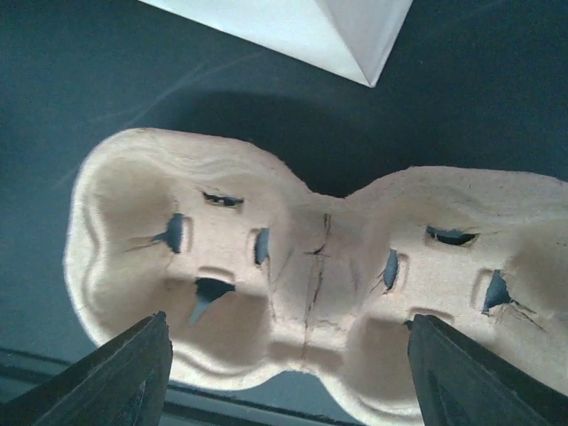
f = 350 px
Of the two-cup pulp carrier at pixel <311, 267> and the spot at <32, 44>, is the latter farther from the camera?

yes

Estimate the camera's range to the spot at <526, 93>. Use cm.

14.2 cm

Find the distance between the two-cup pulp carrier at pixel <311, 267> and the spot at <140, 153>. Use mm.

80 mm

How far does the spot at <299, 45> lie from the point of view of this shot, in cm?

15.0 cm

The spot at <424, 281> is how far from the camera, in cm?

16.2 cm

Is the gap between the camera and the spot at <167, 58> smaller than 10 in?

yes

